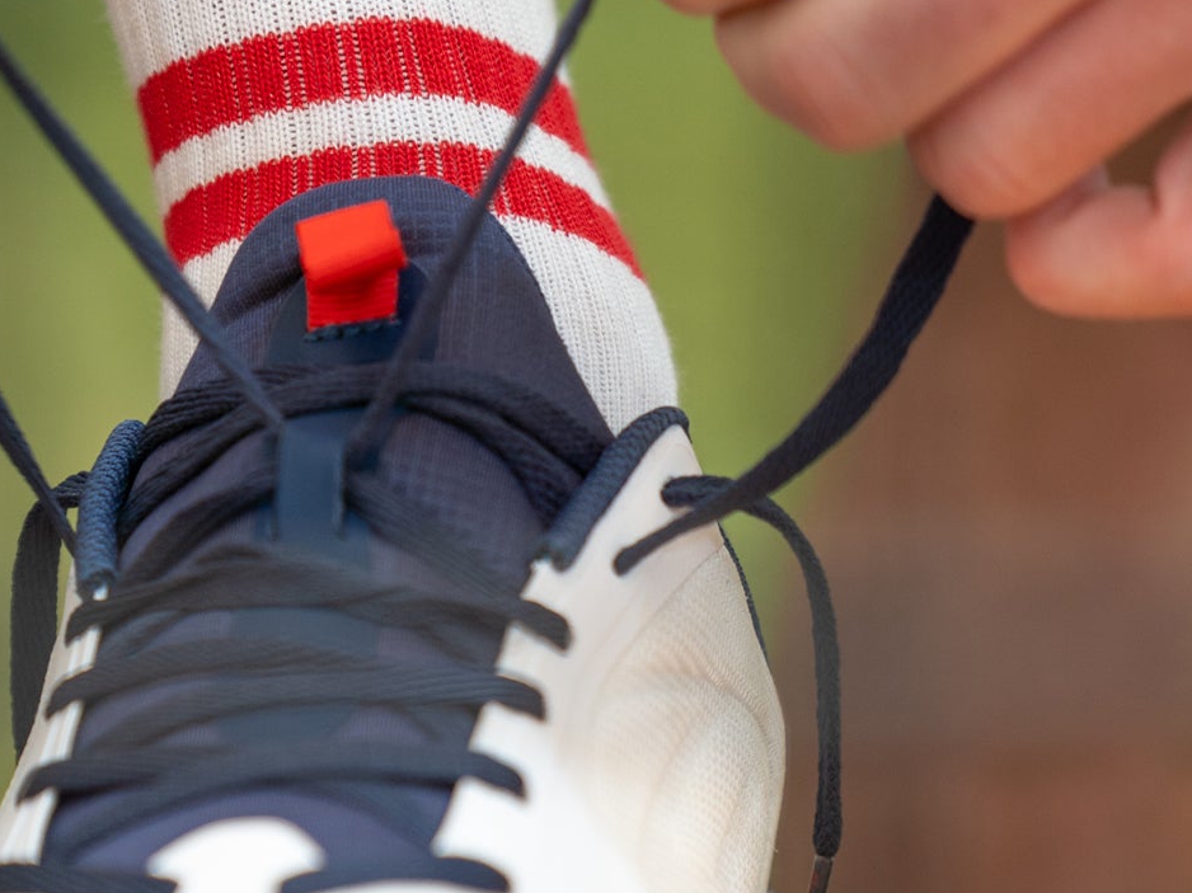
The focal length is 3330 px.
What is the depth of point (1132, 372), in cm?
66.2
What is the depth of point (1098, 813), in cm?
66.1
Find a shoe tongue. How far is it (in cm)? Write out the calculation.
Pixel: (305, 483)
Edge pixels: (140, 866), (463, 196)
Apparent size = sqrt((463 - 140)^2 + (866 - 196)^2) = 744 px
Physical size: about 11.2 cm
Distance = focal length * physical size / apparent size = 3330 * 11.2 / 744 = 50.1 cm
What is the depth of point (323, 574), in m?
0.484
